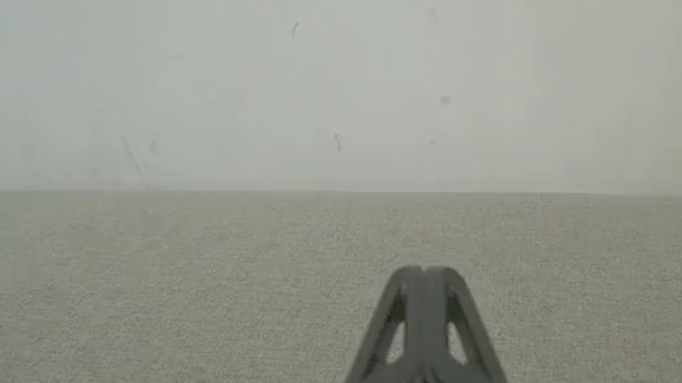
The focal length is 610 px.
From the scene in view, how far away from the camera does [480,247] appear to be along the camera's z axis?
0.416 metres

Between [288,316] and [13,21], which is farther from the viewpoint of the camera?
[13,21]

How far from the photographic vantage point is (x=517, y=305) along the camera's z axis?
347 millimetres

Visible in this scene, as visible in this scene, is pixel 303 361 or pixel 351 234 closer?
pixel 303 361

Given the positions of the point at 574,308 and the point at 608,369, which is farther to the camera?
the point at 574,308

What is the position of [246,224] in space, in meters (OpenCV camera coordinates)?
(-0.073, 0.027, 0.493)

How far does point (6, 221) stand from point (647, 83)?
0.601 metres

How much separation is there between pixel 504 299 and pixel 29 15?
0.637 metres

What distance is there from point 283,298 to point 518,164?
1.193 feet

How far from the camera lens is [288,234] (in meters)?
0.466

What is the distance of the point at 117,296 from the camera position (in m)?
0.410

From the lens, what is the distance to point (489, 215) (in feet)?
1.526

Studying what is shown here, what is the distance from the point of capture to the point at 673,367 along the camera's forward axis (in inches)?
11.29

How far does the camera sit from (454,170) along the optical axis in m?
0.676

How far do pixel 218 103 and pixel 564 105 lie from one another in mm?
382

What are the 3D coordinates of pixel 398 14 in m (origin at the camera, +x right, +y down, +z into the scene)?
(0.058, -0.176, 0.613)

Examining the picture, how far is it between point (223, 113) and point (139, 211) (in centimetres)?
21.0

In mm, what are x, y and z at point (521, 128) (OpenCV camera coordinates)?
(190, -67, 631)

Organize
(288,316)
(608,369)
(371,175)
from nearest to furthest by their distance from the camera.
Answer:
1. (608,369)
2. (288,316)
3. (371,175)

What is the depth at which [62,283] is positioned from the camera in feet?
1.428

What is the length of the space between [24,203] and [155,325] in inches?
11.87

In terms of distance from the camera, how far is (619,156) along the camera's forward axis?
61.5 centimetres

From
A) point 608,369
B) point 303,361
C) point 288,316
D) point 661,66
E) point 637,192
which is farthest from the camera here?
point 637,192
